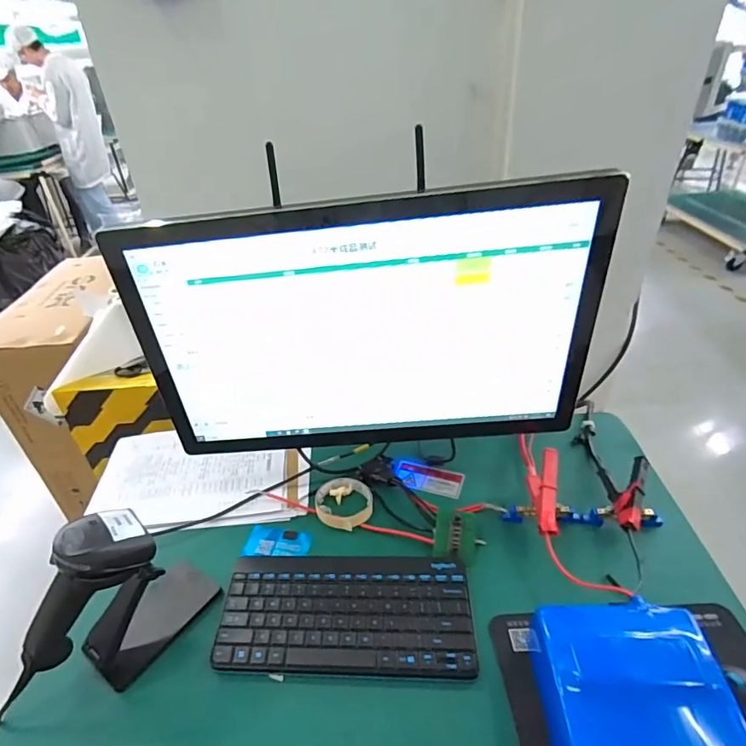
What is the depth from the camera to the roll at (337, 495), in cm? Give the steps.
Edge pixels: (314, 504), (373, 504)
Real size across the view: about 8.3 cm
Size in pixels = 373 - 314 = 59 px
Focal length: about 490 px
Distance from the camera = focal length * real size / size in pixels = 490 * 8.3 / 59 = 68.9 cm
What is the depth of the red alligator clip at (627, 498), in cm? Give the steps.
Edge pixels: (637, 456), (630, 531)
Real size across the view: about 9.5 cm
Size in pixels = sqrt((637 - 630)^2 + (531 - 456)^2) = 75 px
Distance from the camera = focal length * real size / size in pixels = 490 * 9.5 / 75 = 62.1 cm
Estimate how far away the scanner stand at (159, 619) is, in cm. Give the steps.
Edge pixels: (193, 565), (94, 667)
Real size across the view: about 16.3 cm
Size in pixels = sqrt((193 - 94)^2 + (667 - 565)^2) = 142 px
Distance from the camera = focal length * real size / size in pixels = 490 * 16.3 / 142 = 56.2 cm
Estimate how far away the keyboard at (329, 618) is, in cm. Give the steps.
Edge pixels: (222, 611), (473, 619)
Real size across the view: about 28.9 cm
Size in pixels = sqrt((473 - 222)^2 + (619 - 611)^2) = 251 px
Distance from the camera = focal length * real size / size in pixels = 490 * 28.9 / 251 = 56.4 cm
